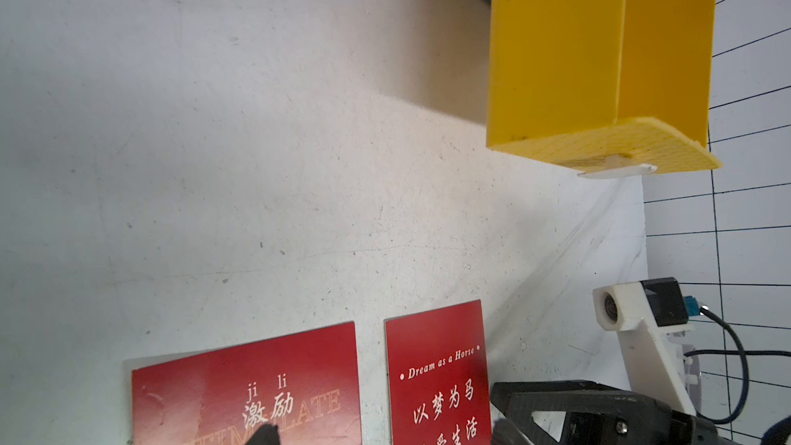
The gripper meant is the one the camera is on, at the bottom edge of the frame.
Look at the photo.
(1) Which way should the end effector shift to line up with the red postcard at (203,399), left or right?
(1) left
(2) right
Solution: (1) left
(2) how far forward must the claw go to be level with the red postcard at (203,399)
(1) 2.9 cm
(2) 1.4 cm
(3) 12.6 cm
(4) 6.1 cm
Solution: (1) 2.9 cm
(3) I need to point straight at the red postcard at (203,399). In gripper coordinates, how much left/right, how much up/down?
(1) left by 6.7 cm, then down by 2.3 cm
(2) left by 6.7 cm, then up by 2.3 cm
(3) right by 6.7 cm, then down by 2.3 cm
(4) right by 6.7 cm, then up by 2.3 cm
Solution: (1) left by 6.7 cm, then down by 2.3 cm
